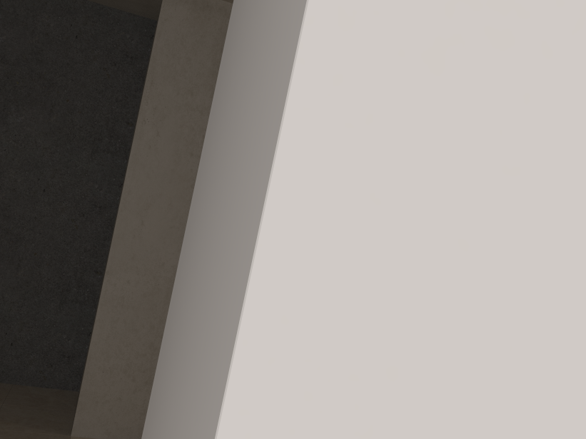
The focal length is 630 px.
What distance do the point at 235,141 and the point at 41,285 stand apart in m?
3.65

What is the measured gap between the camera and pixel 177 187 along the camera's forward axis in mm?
3523

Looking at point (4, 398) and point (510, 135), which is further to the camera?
point (4, 398)

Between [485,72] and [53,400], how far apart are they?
3897mm

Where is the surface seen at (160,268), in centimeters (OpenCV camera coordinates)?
(-73, 27, 352)

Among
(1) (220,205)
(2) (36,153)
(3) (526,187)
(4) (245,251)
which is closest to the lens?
(4) (245,251)

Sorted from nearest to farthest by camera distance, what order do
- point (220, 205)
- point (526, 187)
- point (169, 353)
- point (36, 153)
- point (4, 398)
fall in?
point (526, 187) < point (220, 205) < point (169, 353) < point (4, 398) < point (36, 153)

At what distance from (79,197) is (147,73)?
1115mm

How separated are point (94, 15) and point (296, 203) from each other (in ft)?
13.0

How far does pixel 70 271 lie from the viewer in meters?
4.15

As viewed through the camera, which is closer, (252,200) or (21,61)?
(252,200)

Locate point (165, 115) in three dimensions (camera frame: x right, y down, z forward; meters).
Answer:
(-0.69, -0.57, 3.49)

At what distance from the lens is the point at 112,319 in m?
3.46

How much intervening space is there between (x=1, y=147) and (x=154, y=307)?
58.6 inches

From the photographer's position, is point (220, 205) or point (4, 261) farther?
point (4, 261)

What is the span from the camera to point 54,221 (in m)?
4.12

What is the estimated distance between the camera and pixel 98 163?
13.7 ft

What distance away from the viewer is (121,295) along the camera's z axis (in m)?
3.47

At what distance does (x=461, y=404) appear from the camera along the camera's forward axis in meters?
0.67

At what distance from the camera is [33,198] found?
4079 mm

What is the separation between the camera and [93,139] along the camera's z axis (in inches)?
164

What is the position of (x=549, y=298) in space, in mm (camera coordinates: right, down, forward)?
(286, 88, 692)

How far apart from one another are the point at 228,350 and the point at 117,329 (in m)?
3.02
